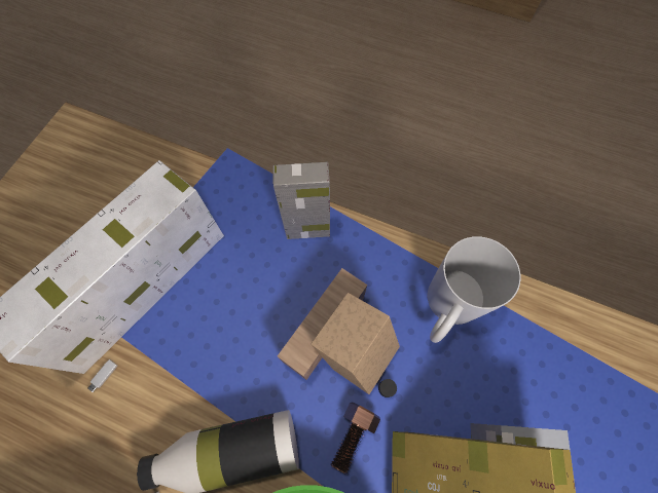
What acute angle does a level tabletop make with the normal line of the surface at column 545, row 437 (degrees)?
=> 90
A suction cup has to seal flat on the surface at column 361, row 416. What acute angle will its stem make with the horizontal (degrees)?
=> 89
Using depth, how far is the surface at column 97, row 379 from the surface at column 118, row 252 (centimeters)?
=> 16.8
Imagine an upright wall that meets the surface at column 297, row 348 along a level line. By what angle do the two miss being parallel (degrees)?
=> 90
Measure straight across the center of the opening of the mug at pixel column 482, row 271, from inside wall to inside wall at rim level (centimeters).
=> 7.2
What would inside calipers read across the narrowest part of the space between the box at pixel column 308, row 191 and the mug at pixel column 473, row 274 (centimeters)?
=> 13.2
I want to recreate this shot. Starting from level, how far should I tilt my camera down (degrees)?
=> 68
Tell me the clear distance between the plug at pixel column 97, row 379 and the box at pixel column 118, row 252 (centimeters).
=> 1.0
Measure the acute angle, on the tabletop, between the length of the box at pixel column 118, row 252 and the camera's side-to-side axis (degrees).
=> 50
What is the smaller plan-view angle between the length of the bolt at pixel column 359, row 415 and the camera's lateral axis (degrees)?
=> 62
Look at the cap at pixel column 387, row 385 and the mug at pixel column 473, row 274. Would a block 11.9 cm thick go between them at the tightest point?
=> No
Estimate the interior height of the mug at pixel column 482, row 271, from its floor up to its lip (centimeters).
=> 9.0
